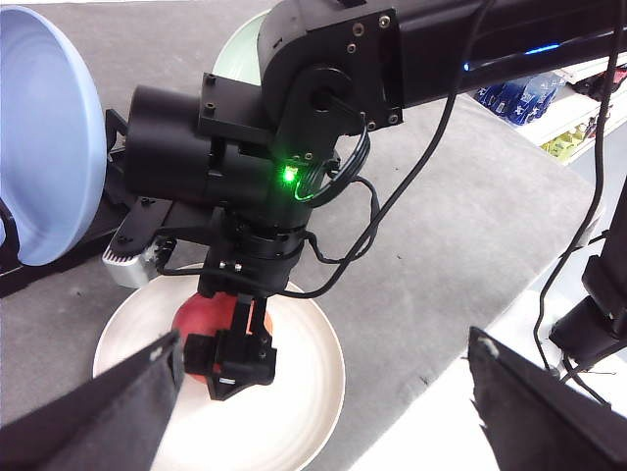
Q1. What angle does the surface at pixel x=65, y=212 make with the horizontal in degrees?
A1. 64 degrees.

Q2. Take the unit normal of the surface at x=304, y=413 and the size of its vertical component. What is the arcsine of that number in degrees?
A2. 71 degrees.

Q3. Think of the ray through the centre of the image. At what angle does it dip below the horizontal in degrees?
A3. 44 degrees.

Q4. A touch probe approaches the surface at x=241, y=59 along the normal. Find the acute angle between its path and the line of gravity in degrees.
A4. 55 degrees.

